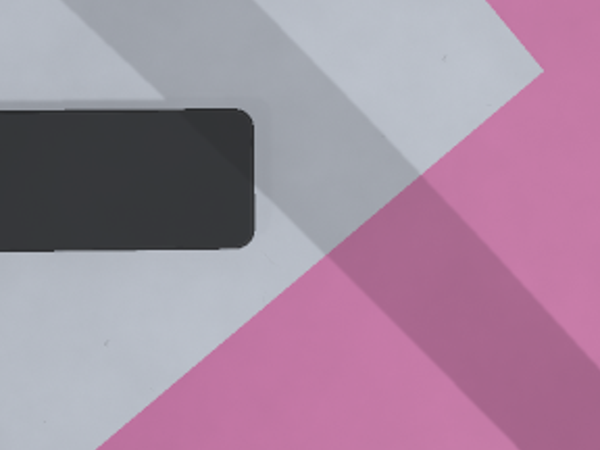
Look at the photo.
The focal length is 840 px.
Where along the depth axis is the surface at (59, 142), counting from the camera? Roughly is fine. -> 40 cm
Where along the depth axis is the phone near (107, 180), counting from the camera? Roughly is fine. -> 41 cm
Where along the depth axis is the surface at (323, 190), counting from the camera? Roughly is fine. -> 43 cm
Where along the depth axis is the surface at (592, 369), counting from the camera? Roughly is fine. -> 47 cm
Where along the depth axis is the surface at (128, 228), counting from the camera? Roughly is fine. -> 41 cm
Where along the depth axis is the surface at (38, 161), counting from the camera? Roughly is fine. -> 40 cm
